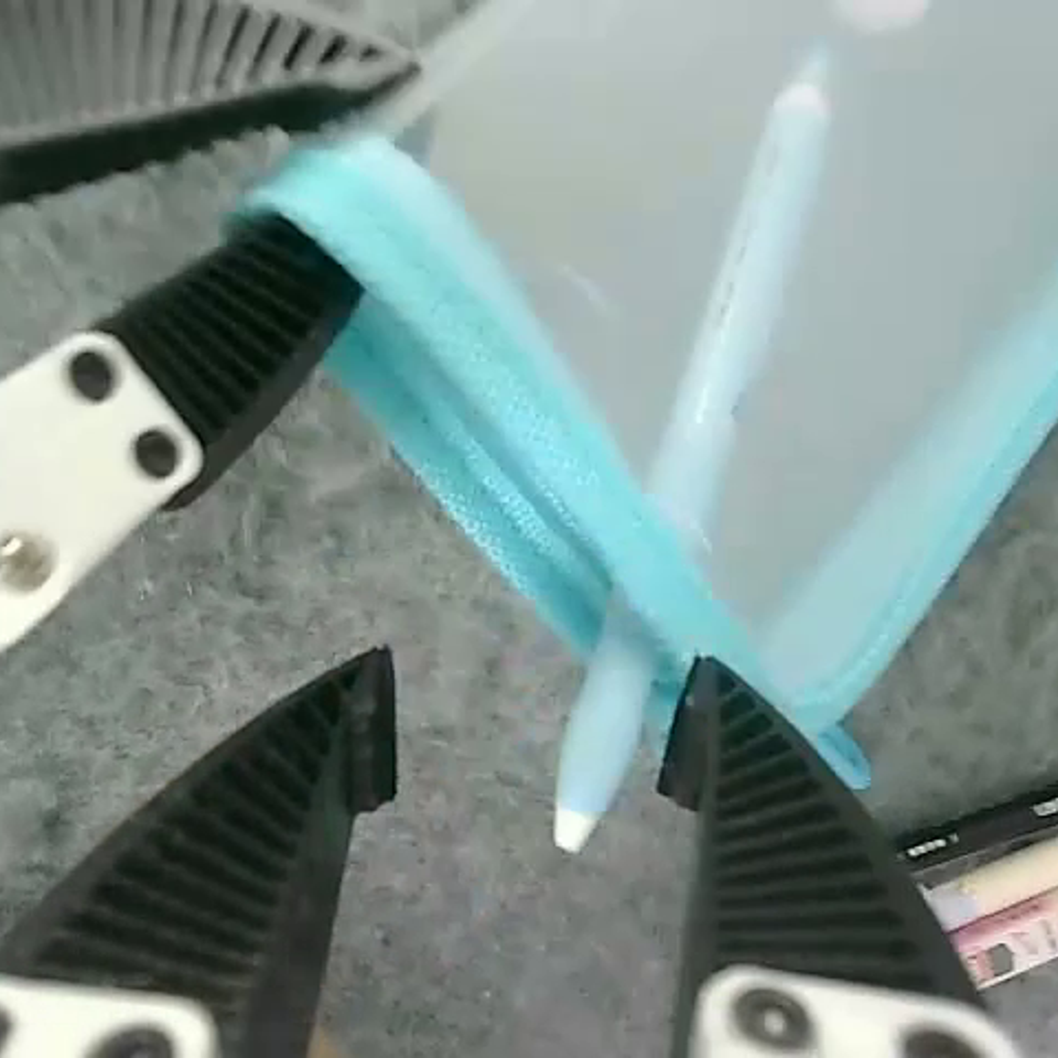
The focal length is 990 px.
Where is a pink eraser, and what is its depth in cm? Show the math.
Location: (1045, 926)
Opposite edges: (1011, 909), (1035, 966)
Size in pixels = √((1035 - 1011)² + (966 - 909)²) = 62 px
Actual size ≈ 1.7 cm
Depth = focal length × actual size / size in pixels = 990 × 1.7 / 62 = 27.1 cm
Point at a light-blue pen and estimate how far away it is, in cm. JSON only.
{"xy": [732, 340], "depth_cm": 24.3}
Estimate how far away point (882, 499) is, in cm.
25.0
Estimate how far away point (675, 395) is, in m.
0.246
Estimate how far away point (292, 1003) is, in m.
0.090
